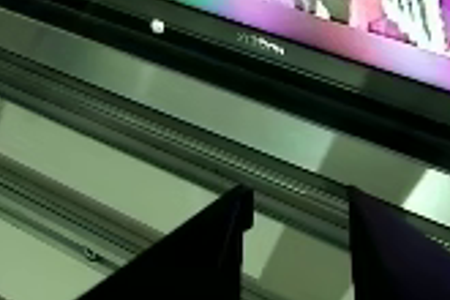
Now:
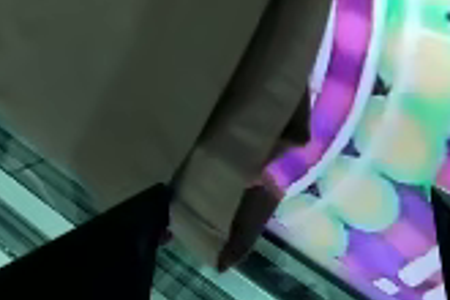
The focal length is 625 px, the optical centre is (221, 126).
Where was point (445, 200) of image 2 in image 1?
on the gripper
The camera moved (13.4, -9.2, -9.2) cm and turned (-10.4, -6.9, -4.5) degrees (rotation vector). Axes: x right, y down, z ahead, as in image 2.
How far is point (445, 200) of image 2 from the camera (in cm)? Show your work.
In image 1: it moves with the camera, so can't triangulate
Depth by eye ≈ 15.3 cm
